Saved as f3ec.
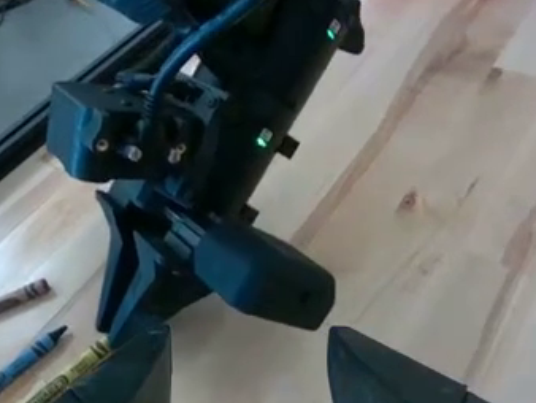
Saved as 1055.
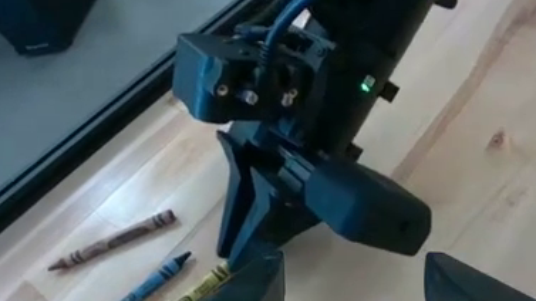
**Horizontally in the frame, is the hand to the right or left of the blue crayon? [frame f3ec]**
right

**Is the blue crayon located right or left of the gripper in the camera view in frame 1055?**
left

